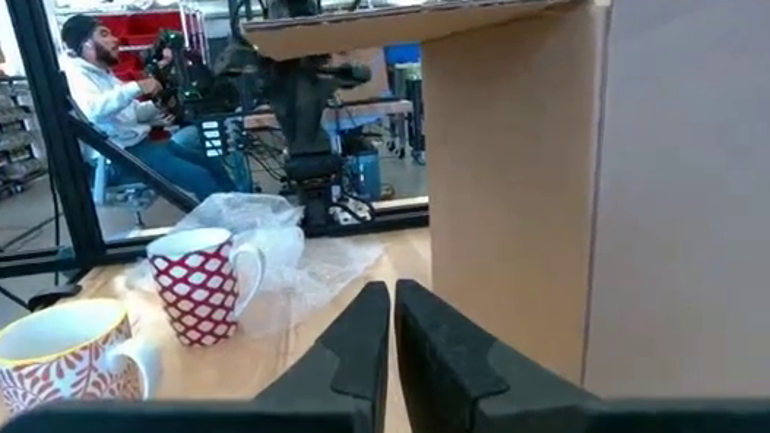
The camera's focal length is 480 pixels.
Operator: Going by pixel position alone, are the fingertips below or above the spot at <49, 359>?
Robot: above
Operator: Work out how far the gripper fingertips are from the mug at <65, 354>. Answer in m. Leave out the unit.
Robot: 0.270
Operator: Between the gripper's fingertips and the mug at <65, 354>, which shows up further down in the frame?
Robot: the mug at <65, 354>
